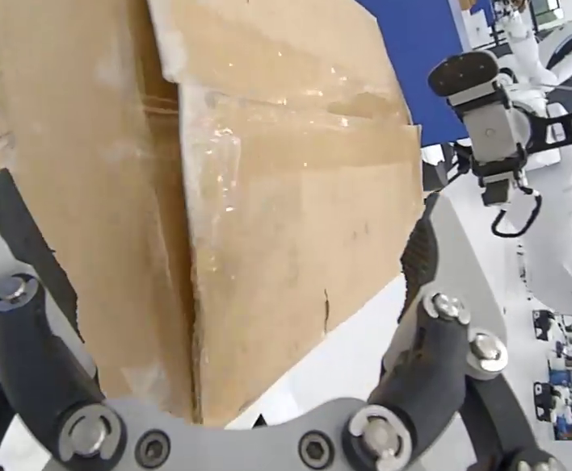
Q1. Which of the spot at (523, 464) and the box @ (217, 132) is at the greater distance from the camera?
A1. the box @ (217, 132)

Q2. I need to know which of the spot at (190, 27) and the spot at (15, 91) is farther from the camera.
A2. the spot at (15, 91)

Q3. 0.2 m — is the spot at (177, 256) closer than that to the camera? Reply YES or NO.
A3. YES

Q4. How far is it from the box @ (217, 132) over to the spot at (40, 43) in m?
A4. 0.09 m

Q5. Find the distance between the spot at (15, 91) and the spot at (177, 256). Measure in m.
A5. 0.13 m

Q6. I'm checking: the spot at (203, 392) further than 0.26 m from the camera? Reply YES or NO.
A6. NO

